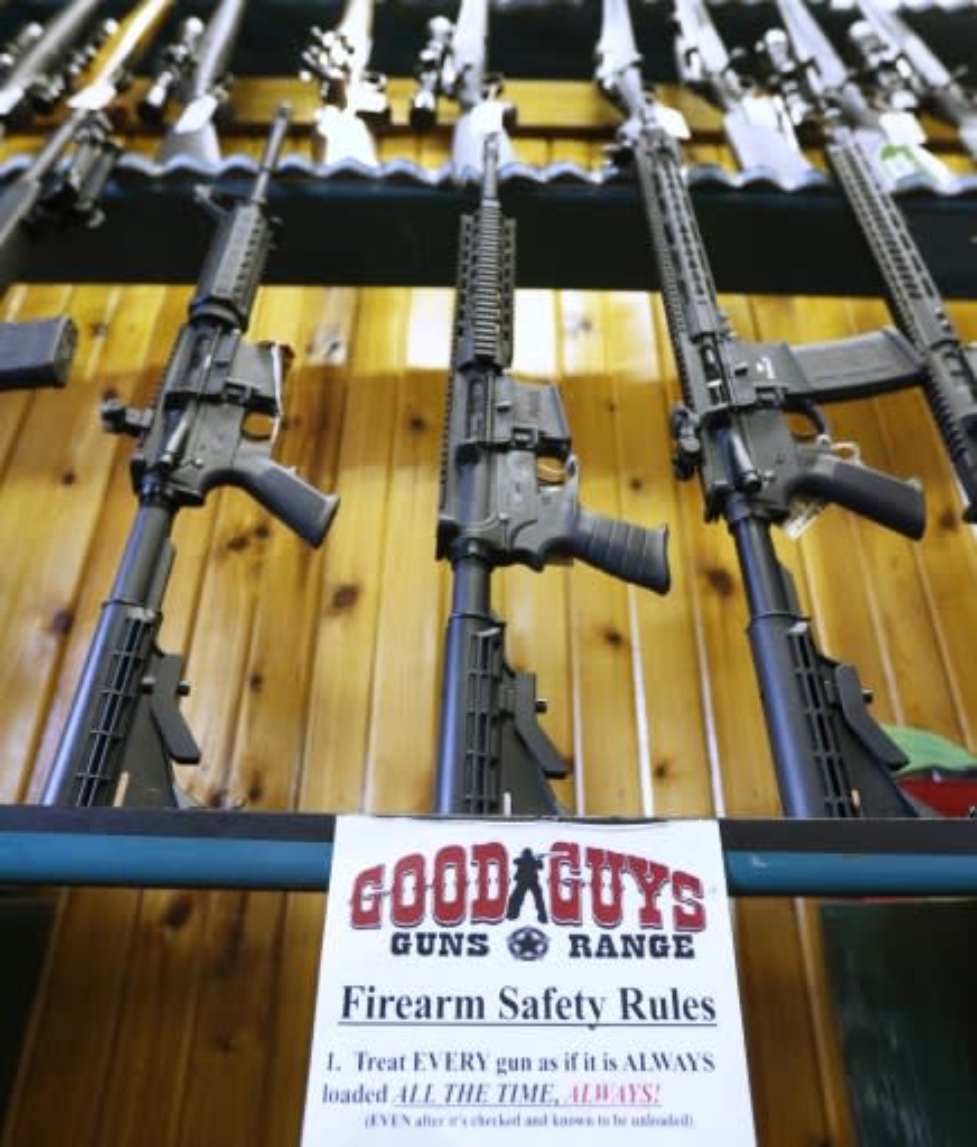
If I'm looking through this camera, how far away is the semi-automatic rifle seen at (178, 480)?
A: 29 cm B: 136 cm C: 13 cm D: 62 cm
B
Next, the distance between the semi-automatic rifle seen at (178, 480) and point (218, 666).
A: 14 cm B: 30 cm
B
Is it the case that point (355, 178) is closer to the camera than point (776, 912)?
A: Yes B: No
B
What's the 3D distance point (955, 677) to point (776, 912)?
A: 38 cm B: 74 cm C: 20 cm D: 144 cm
A
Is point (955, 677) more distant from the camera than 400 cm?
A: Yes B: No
B
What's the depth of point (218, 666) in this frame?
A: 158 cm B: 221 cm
A
